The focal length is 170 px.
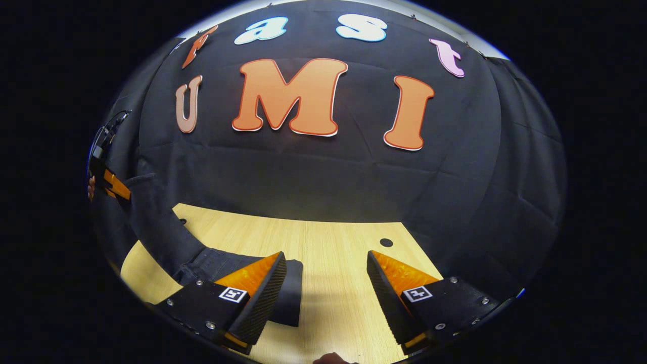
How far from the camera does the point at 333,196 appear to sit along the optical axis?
0.583 metres

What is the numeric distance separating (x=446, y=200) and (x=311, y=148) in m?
0.629

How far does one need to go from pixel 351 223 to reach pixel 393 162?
0.329 meters

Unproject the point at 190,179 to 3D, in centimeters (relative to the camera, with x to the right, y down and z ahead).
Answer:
(-61.4, -3.4, 55.1)

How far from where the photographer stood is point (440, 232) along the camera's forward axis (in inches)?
24.72

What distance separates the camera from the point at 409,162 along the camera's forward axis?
1.670ft

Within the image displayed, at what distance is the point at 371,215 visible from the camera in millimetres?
634

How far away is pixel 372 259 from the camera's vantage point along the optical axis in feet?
0.420

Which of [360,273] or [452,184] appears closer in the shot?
[360,273]

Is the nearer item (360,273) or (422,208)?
(360,273)

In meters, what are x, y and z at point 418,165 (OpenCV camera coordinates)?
(0.342, -0.087, 0.515)

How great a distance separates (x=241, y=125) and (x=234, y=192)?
0.984 ft

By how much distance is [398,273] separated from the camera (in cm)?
9.7

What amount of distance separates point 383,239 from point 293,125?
1.836 ft

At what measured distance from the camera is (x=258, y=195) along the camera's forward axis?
580mm

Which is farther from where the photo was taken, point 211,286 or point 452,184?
point 452,184

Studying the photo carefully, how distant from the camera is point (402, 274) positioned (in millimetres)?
94

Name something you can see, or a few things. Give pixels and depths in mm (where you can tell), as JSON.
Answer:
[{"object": "table", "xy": [333, 237], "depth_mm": 560}, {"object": "jeans", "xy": [162, 227]}]
